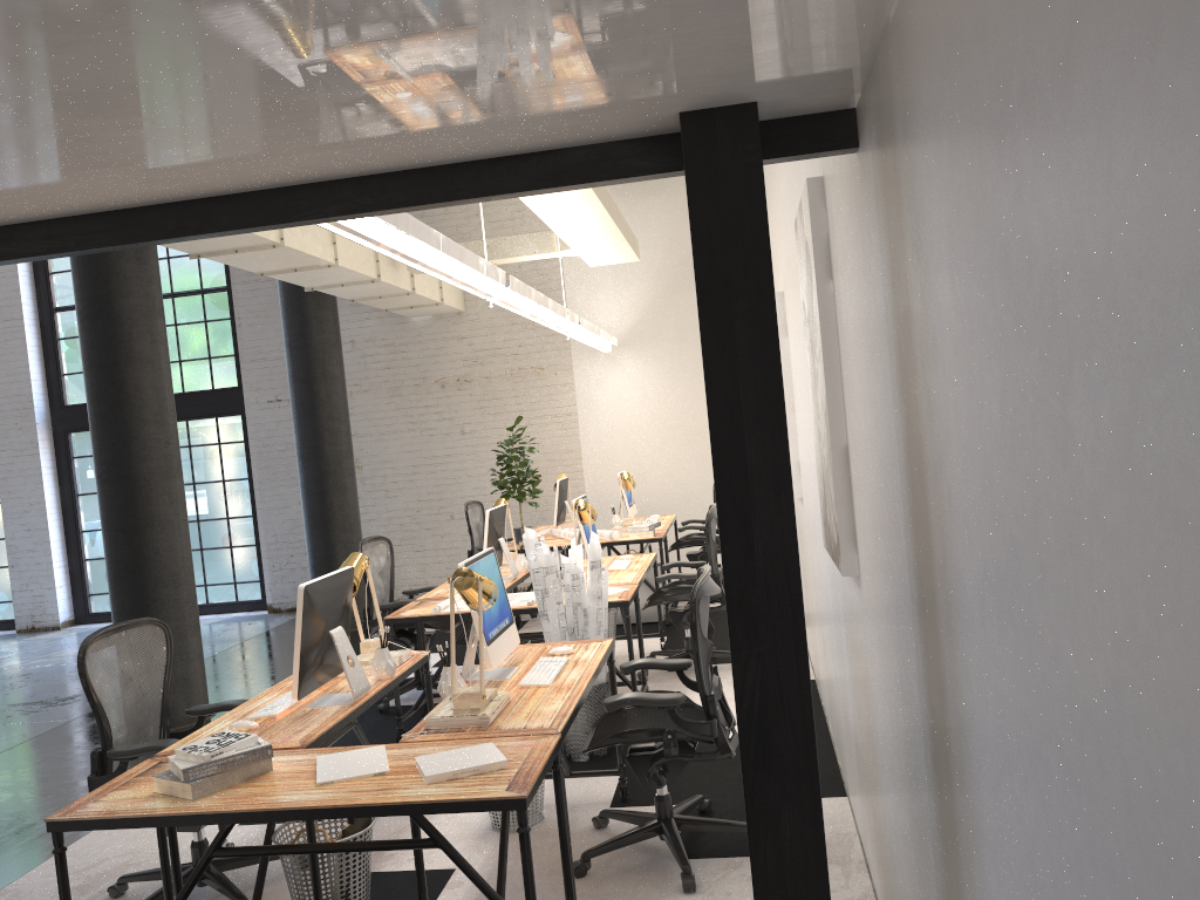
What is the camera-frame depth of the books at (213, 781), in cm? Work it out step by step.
Edges: (154, 785), (272, 769)
Actual span across the line of sight ~ 35.4 cm
Span in the image = sqrt((272 - 154)**2 + (785 - 769)**2) = 119 px
Focal length ~ 1040 px
Depth = focal length * actual span / span in the image = 1040 * 35.4 / 119 = 309.4 cm
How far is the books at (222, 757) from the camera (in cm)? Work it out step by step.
Edges: (171, 773), (270, 744)
Actual span across the line of sight ~ 30.8 cm
Span in the image = sqrt((270 - 171)**2 + (773 - 744)**2) = 103 px
Depth = focal length * actual span / span in the image = 1040 * 30.8 / 103 = 311.0 cm
